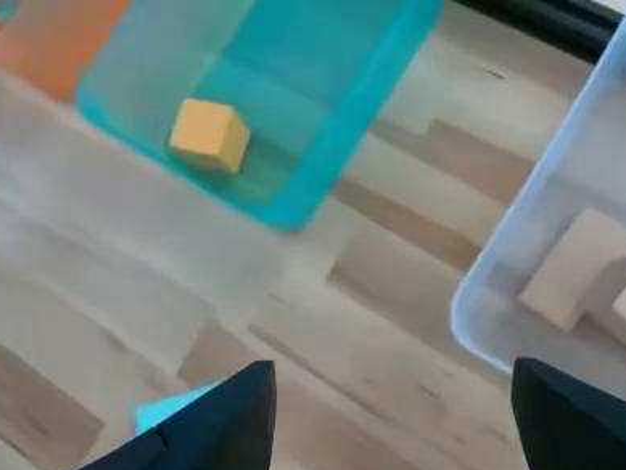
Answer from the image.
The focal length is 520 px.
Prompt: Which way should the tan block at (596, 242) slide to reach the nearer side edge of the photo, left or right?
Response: right

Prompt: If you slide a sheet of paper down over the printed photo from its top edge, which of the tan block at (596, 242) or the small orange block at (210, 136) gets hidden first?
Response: the small orange block

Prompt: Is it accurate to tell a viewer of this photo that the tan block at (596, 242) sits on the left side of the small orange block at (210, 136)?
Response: no

